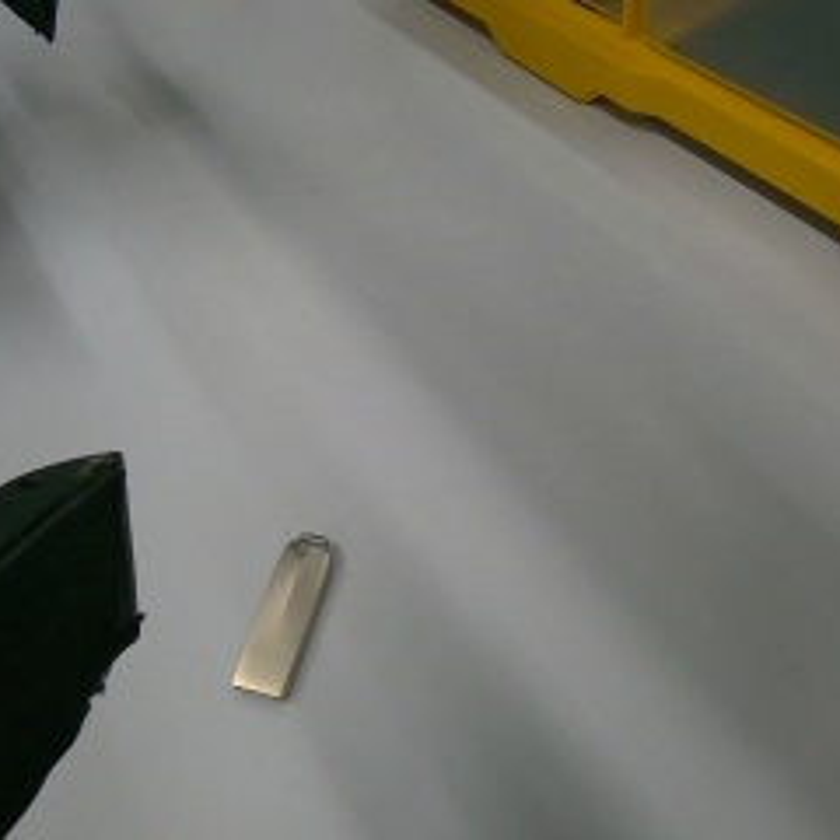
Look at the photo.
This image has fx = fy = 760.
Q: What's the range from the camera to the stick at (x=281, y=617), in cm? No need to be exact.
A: 18 cm
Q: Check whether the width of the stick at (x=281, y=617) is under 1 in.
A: yes
